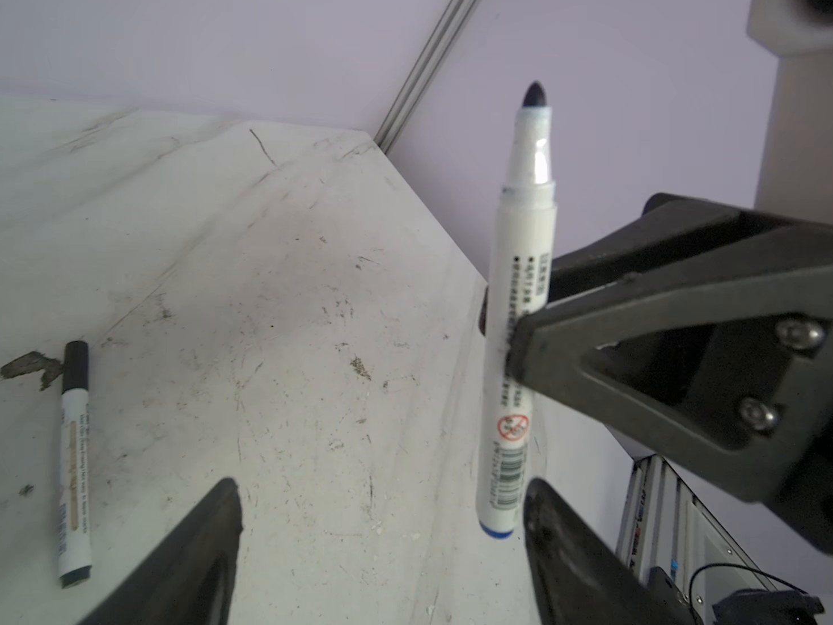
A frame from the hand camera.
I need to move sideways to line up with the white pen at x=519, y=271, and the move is 1.3 inches to the right.
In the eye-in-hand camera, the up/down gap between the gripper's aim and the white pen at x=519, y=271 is 2.0 inches up.
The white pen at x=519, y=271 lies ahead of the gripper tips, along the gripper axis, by 0.8 inches.
